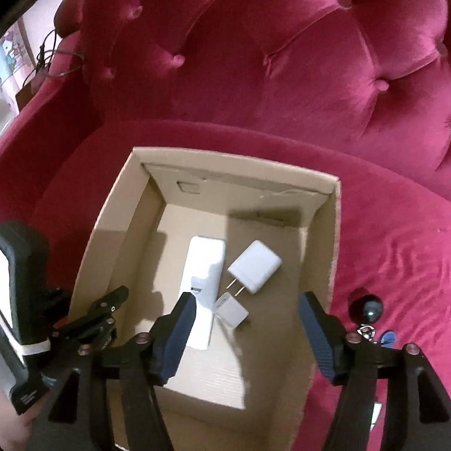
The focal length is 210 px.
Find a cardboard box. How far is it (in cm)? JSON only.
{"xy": [242, 390], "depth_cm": 21.0}
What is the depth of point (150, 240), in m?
0.274
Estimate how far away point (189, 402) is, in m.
0.202
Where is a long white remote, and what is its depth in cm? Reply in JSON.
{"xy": [203, 265], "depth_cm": 24.6}
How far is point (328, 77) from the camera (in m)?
0.240
